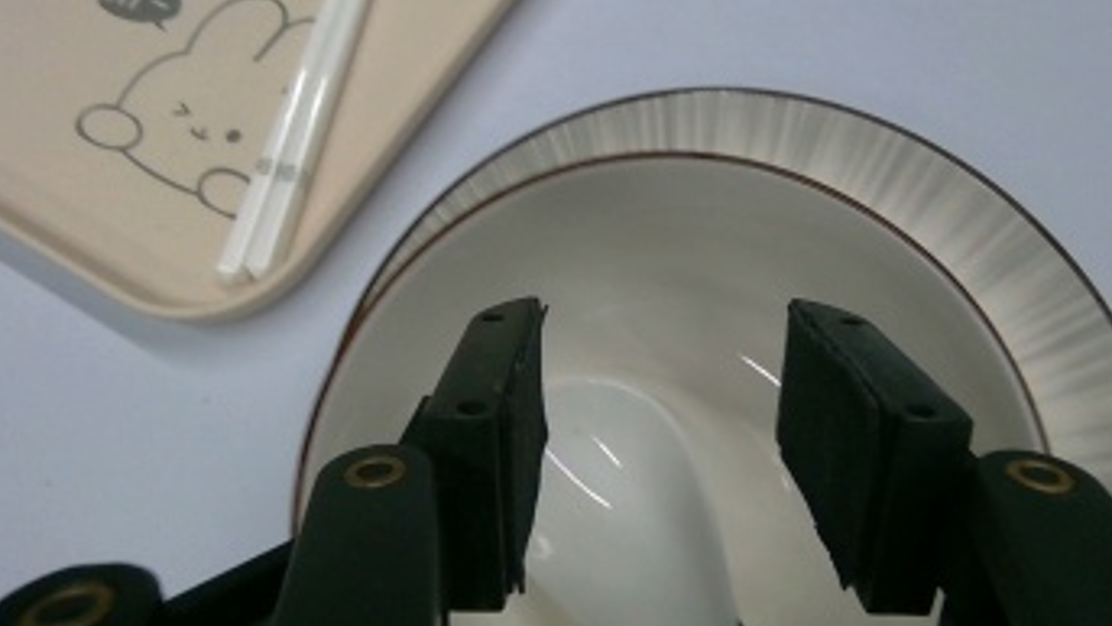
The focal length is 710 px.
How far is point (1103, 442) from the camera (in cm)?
15.7
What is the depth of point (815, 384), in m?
0.095
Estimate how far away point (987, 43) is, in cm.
22.6
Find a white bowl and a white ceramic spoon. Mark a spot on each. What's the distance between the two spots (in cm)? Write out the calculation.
White bowl: pixel (692, 209), depth ≈ 18.3 cm
White ceramic spoon: pixel (624, 556), depth ≈ 17.1 cm
Gap across the image ≈ 8.8 cm
Depth gap = 18.3 - 17.1 = 1.2 cm
Distance = √(gap across the image² + depth gap²) = √(8.8² + 1.2²) = 8.9 cm
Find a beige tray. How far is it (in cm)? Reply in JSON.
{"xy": [47, 30], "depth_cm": 22.6}
